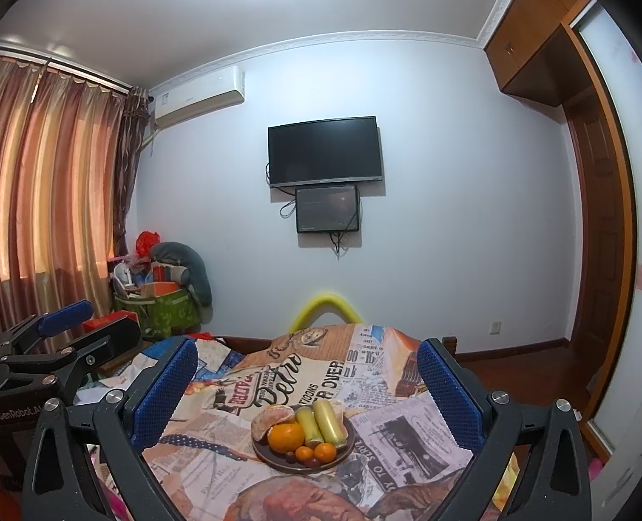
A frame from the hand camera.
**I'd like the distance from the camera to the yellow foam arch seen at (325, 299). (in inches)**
67.5

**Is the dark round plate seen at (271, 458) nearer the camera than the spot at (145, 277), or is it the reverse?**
dark round plate seen at (271, 458)

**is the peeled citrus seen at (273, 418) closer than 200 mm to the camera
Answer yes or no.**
no

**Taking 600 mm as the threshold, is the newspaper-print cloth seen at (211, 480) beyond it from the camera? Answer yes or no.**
no

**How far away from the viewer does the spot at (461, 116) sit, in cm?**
145.8

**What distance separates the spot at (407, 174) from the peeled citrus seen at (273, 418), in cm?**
158.2

